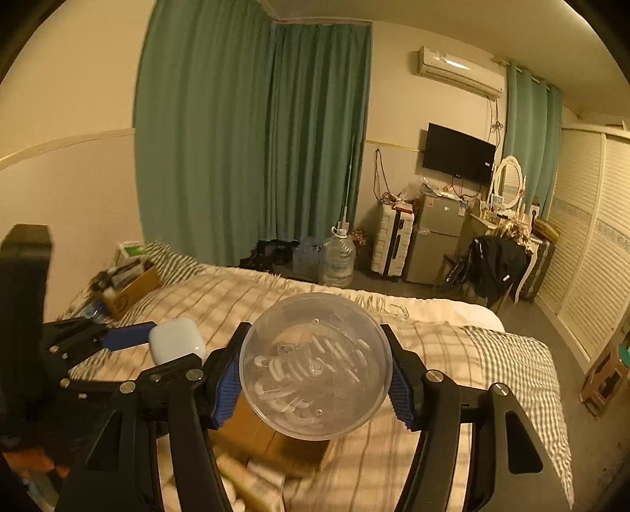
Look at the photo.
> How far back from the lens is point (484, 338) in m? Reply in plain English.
About 0.46 m.
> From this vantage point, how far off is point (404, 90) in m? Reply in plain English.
1.70 m.
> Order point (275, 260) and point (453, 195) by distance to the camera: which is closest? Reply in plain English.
Point (453, 195), it seems.
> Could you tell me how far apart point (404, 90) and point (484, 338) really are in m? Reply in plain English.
Estimated: 2.21 m.
